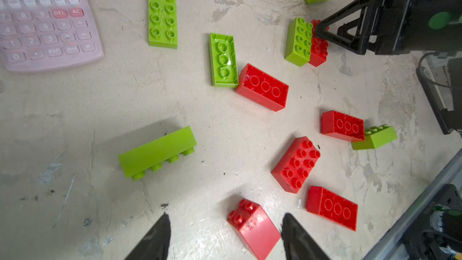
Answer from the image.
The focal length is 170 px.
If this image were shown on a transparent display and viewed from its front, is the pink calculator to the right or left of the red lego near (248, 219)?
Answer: Left
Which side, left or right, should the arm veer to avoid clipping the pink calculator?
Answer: Right
